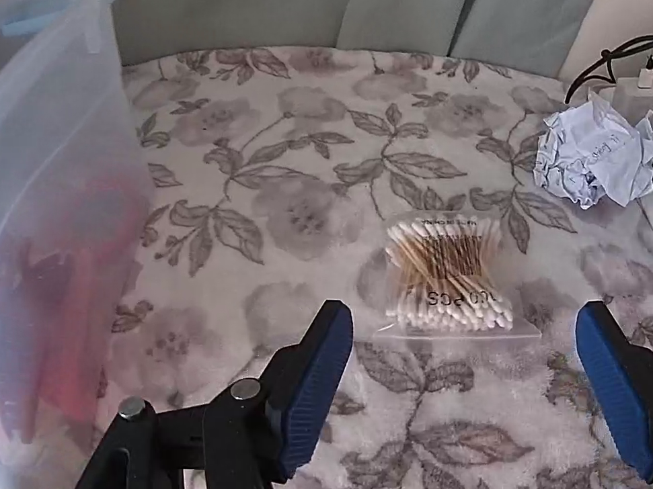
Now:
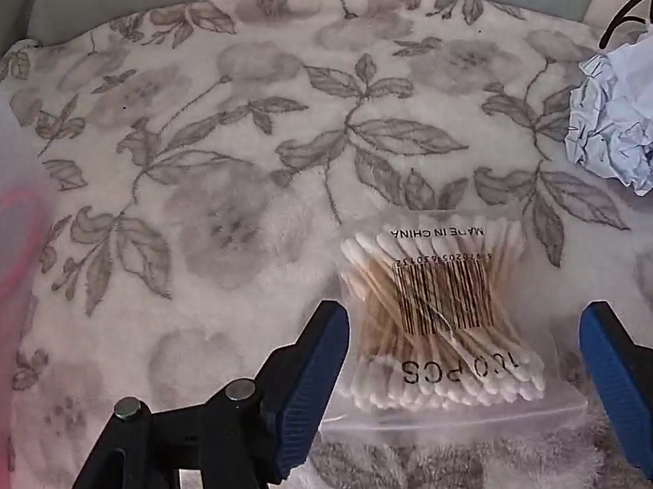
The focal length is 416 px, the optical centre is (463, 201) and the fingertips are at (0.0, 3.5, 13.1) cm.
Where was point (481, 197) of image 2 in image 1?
[474, 206]
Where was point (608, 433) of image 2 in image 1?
[557, 359]
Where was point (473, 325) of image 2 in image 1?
[469, 274]
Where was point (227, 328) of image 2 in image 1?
[307, 282]
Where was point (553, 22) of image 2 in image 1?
[533, 79]
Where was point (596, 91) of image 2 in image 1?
[554, 137]
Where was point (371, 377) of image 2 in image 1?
[408, 301]
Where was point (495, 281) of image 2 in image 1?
[483, 255]
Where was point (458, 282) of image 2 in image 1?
[460, 251]
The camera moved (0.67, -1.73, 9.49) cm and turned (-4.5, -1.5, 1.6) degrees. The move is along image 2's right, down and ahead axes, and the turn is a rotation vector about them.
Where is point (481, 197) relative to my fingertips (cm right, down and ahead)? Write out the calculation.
Match in image 1: (474, 206)
Lens distortion: small
Corrected for the turn = (474, 206) rotated by (4.5, 1.5, -1.6) degrees = (485, 173)
Shift in y = 173 - 197 = -24 px
Pixels from centre = 173 - 201 = -28 px
Depth = (focal length × move down - pixels from centre × move ahead) / shift = (416 × (-1.73) - (-28) × 9.49) / (-24) = (-719.68 - (-265.72)) / (-24) = -453.96 / (-24) = 18.9 cm
Right of the camera = (x - centre x) × depth / focal length = (481 - 463) × 18.9 / 416 = 0.8 cm
Down from the camera = (y - centre y) × depth / focal length = (197 - 201) × 18.9 / 416 = -0.2 cm
Offset = (right, down, depth) - fingertips = (0.8, -0.2, 18.9) - (0.0, 3.5, 13.1) = (0.8, -3.7, 5.8) cm
Would closing now pinch that exact spot? no
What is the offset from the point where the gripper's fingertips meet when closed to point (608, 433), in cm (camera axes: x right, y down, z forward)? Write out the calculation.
Match in image 1: (557, 359)
Lens distortion: too large to triangulate
Depth by eye ≈ 13.5 cm
Right of the camera ≈ 5.6 cm
Down from the camera ≈ 8.9 cm
Offset = (right, down, depth) - fingertips = (5.6, 8.9, 13.5) - (0.0, 3.5, 13.1) = (5.6, 5.4, 0.4) cm
Would closing now pinch that exact spot? no
